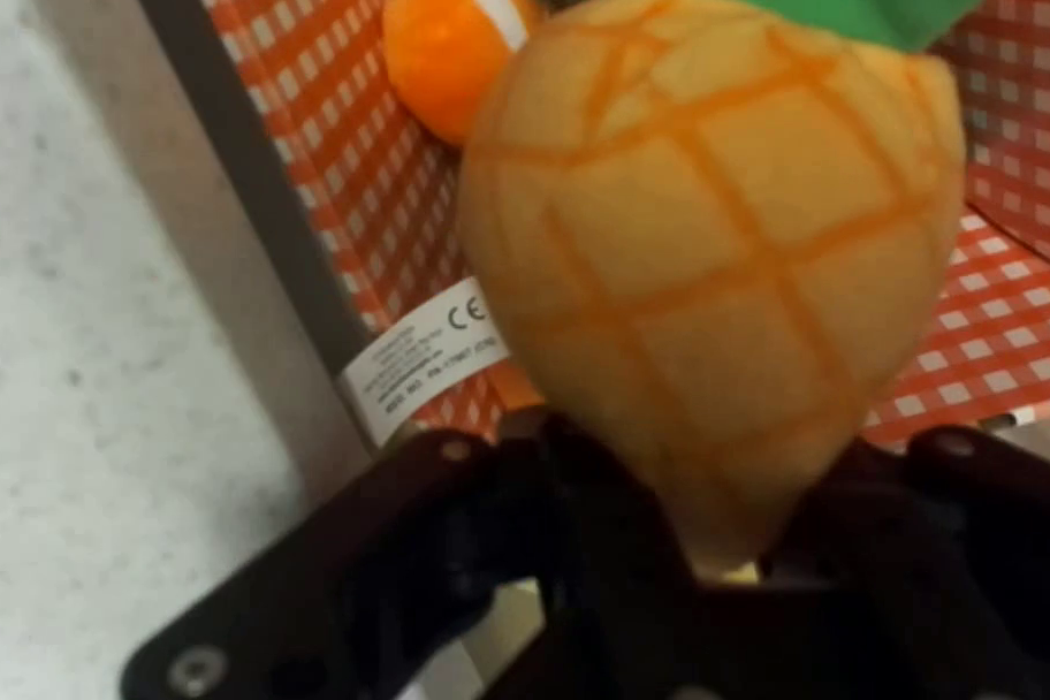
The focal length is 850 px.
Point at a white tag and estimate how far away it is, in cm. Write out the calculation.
Location: (438, 347)
Opposite edges: (398, 322), (444, 389)
Size in pixels = sqrt((444 - 398)^2 + (389 - 322)^2) = 81 px
Real size ≈ 1.6 cm
Distance from the camera = focal length * real size / size in pixels = 850 * 1.6 / 81 = 16.8 cm
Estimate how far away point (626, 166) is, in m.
0.110
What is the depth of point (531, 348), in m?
0.124
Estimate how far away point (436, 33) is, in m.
0.184
